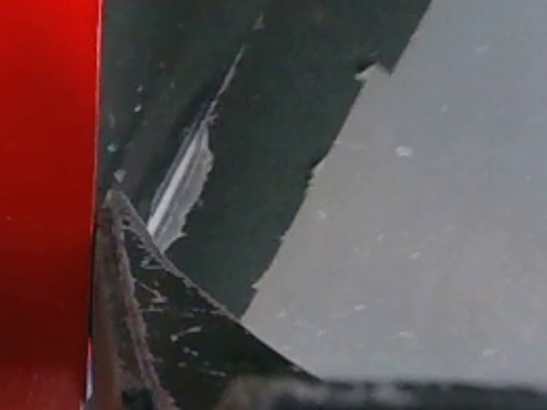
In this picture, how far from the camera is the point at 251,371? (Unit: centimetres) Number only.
8.3
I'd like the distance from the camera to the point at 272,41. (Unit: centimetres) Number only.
32.0
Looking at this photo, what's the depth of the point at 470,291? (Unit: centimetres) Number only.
40.3
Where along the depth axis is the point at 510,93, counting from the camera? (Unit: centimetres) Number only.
38.2
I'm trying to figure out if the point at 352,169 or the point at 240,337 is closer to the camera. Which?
point at 240,337
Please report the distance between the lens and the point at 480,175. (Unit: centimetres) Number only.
38.7
